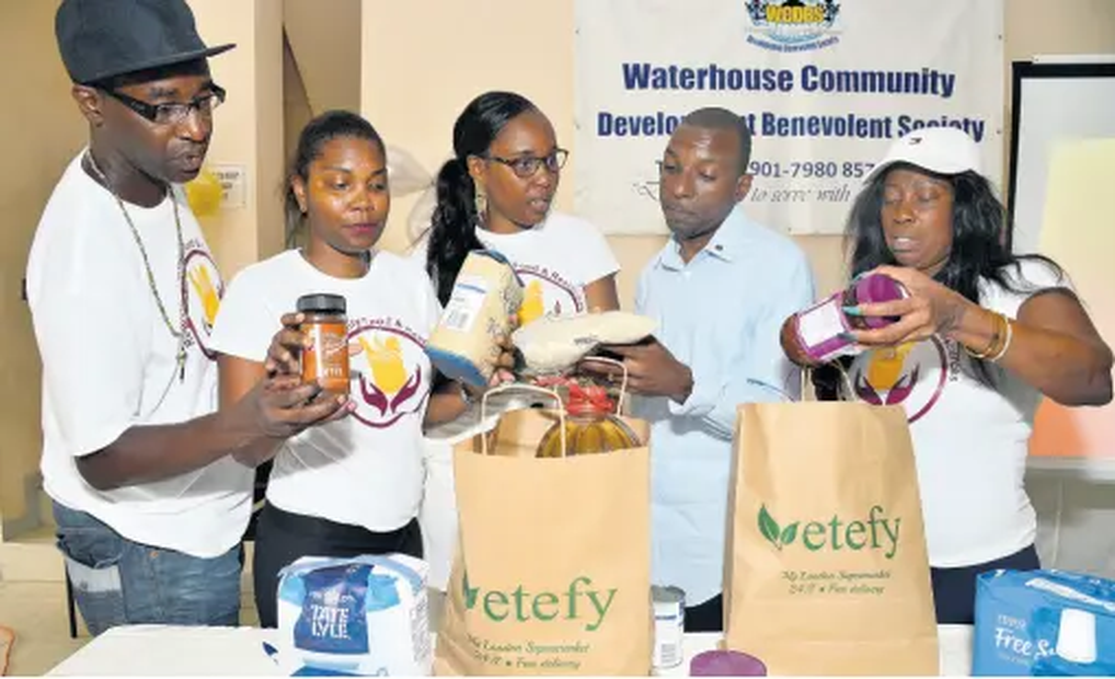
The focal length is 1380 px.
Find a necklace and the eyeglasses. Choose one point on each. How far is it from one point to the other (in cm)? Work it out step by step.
Necklace: pixel (152, 274), depth ≈ 189.7 cm
Eyeglasses: pixel (171, 108), depth ≈ 187.1 cm
Difference in the image plane ≈ 22.6 cm
Depth difference = 189.7 − 187.1 = 2.6 cm
Straight-line distance = √(difference in the image plane² + depth difference²) = √(22.6² + 2.6²) = 22.7 cm
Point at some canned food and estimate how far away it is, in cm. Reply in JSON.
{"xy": [669, 625], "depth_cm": 164.5}
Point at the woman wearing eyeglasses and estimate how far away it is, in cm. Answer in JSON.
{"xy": [520, 233], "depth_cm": 230.2}
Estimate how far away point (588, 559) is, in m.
1.544
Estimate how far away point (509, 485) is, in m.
1.534
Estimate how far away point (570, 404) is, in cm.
161.5
